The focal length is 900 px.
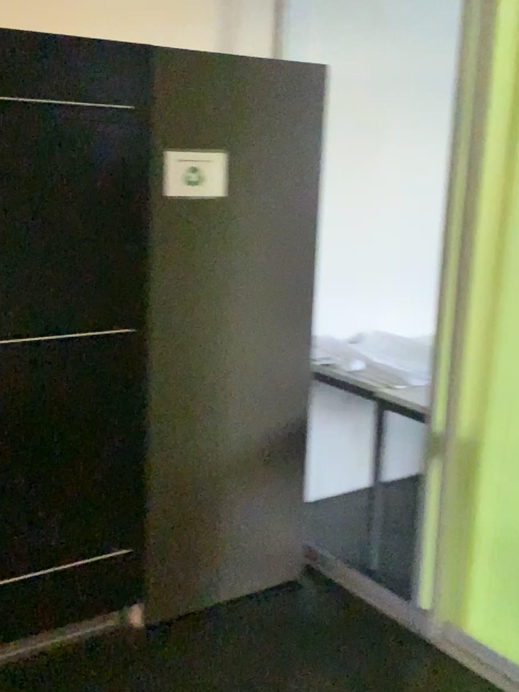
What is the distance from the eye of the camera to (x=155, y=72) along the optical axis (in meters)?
2.68

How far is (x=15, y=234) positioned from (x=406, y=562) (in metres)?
2.10

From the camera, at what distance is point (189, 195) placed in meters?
2.85

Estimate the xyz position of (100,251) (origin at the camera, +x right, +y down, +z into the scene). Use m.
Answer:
(-0.48, -0.28, 2.71)

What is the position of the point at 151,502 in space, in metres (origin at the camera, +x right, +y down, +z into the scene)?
(-0.36, 0.52, 3.00)

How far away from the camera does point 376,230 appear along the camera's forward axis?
13.7ft

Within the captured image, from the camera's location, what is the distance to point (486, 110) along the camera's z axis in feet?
8.68

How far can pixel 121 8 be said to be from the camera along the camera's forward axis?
126 inches

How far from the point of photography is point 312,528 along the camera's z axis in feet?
13.6

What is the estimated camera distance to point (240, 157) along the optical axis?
9.61 ft

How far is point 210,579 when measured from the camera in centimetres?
324

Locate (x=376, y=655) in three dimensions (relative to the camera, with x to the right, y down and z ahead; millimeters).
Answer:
(380, 1005, 2942)

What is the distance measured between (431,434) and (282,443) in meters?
0.62

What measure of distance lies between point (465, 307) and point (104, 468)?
1.25 m

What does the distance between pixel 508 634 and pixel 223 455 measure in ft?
3.57

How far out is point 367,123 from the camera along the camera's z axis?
13.2ft
